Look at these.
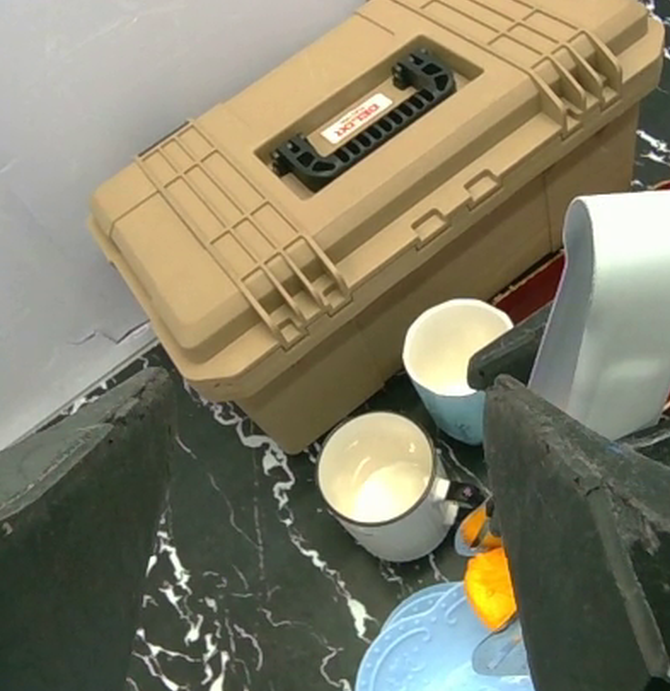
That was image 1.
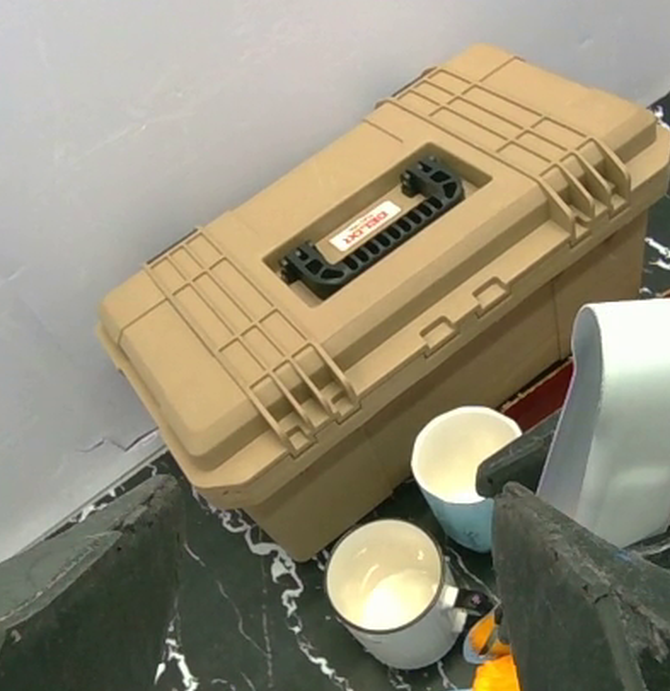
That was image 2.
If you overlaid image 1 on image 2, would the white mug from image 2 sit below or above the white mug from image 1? Below.
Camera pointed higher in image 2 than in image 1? Yes.
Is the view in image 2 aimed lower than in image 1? No.
